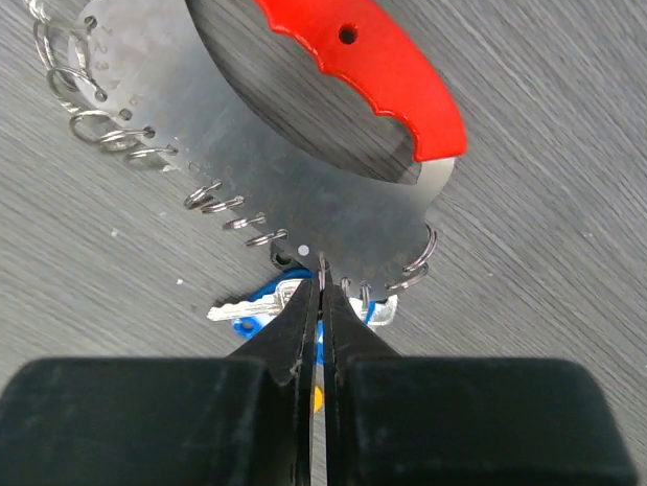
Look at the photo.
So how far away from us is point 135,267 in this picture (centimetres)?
Around 18.3 centimetres.

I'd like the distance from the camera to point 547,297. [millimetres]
Around 199 millimetres.

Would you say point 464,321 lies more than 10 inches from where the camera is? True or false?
False.

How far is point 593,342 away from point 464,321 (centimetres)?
Around 7.3 centimetres.

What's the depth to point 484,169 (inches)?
Around 6.9 inches.

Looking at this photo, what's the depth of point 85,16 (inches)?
Around 5.7 inches.

